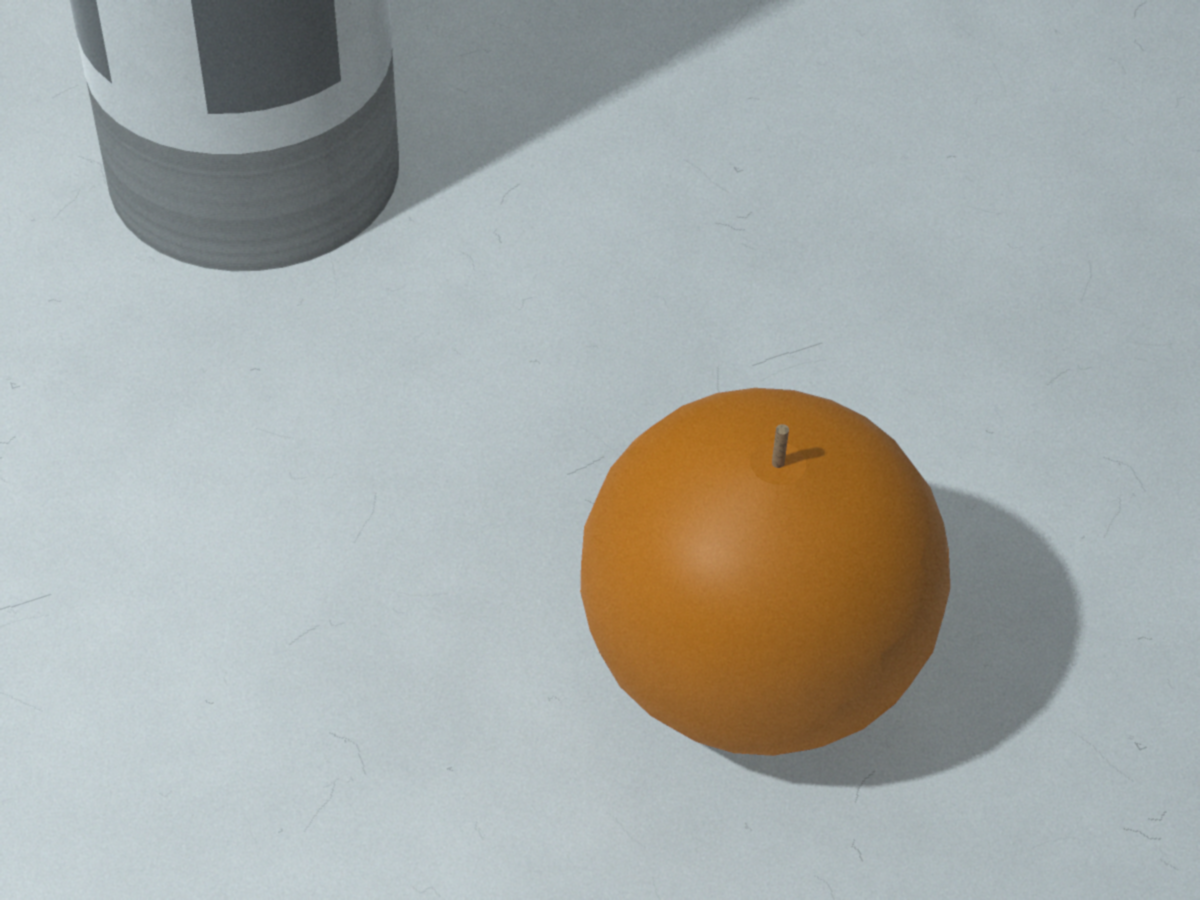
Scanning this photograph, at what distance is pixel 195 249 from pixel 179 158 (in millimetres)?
31

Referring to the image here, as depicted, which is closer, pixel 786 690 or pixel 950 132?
pixel 786 690

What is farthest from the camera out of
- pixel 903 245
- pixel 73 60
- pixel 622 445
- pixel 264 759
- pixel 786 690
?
pixel 73 60

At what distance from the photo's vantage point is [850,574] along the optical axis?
430mm

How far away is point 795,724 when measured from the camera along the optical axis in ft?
1.445

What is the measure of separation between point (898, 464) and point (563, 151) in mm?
182

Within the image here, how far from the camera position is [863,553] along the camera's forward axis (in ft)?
1.416

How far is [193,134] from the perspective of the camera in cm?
53.0

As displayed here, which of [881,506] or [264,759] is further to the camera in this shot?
[264,759]

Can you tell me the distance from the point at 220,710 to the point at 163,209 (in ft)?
0.455

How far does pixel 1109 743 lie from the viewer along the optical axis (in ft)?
1.578

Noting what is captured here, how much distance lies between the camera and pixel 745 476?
436 mm

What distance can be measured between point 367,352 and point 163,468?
0.192ft

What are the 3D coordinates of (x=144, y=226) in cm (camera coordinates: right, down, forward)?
(-11.5, -5.6, 56.4)

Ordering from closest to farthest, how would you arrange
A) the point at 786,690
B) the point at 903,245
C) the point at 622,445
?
the point at 786,690, the point at 622,445, the point at 903,245

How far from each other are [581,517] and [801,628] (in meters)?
0.100

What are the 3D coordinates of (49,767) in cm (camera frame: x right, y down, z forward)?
(-11.6, 6.7, 47.1)

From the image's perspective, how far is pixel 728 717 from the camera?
0.440 meters

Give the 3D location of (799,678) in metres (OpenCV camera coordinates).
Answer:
(0.038, 0.044, 0.432)

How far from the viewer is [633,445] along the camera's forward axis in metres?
0.460

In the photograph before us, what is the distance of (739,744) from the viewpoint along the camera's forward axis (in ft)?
1.472

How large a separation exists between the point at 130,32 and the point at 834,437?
0.627ft

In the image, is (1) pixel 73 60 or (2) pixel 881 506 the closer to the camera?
(2) pixel 881 506
